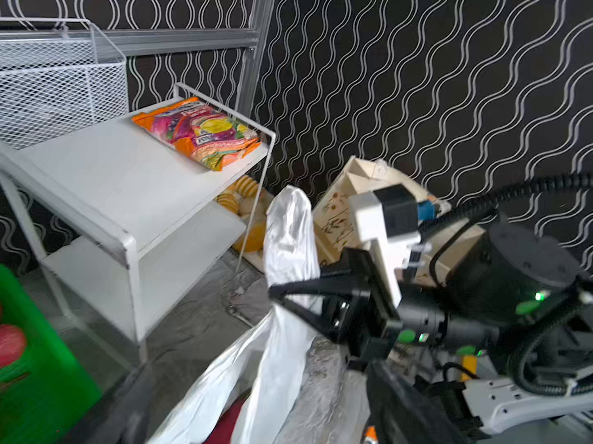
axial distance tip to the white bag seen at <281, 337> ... 5 in
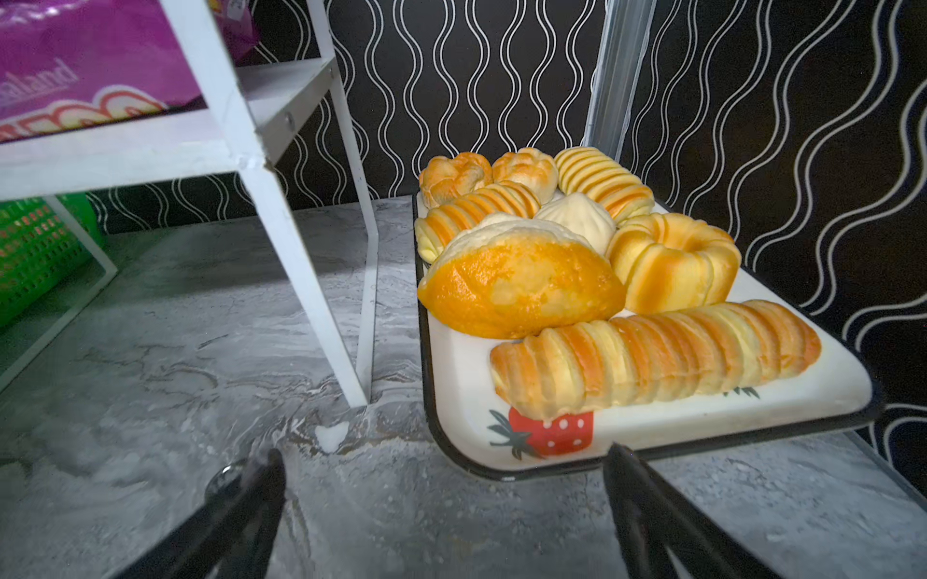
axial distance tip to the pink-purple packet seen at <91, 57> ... 3 in
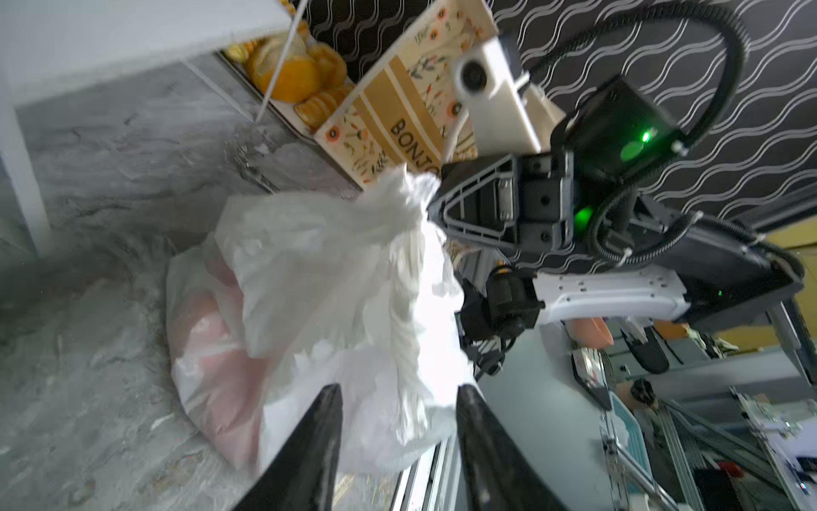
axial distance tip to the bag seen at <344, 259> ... 3 in
